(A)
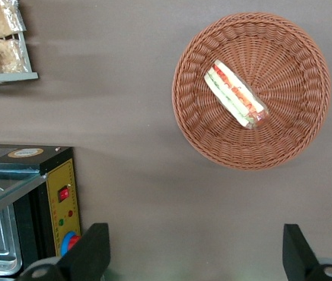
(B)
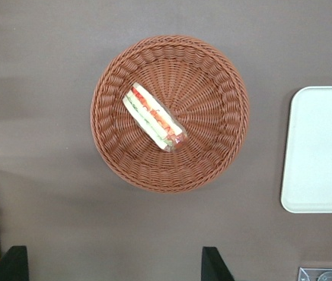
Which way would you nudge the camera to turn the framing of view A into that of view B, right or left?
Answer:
right
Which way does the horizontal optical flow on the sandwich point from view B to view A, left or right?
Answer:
right
